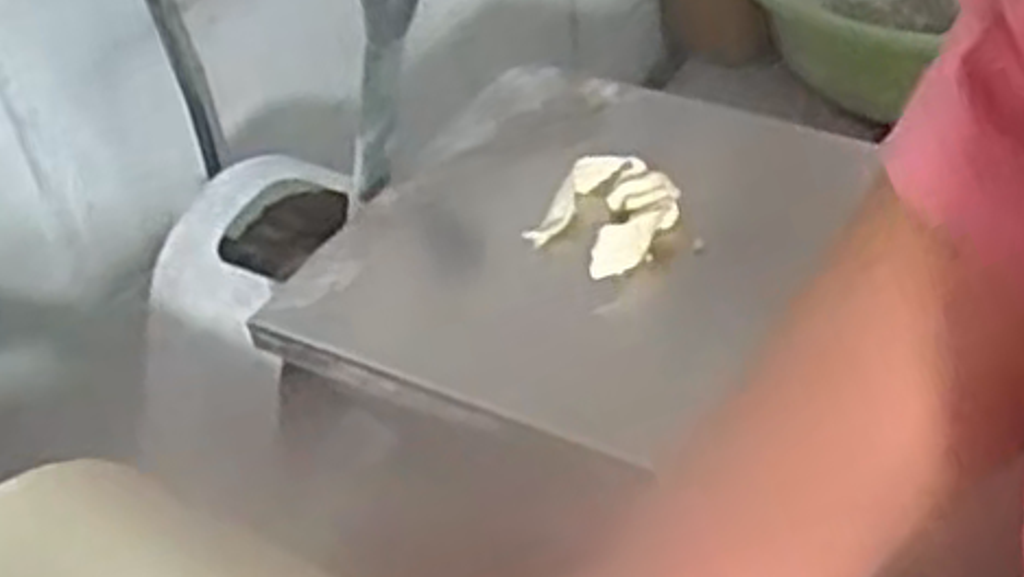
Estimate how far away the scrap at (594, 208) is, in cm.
55.9
